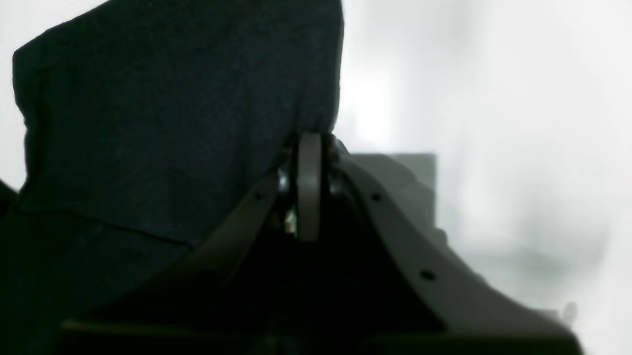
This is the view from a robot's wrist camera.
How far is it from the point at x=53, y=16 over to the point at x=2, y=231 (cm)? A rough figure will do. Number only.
13
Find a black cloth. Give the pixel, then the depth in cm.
x=172, y=123, 13 cm
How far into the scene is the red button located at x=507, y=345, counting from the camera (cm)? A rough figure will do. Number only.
no red button in this image
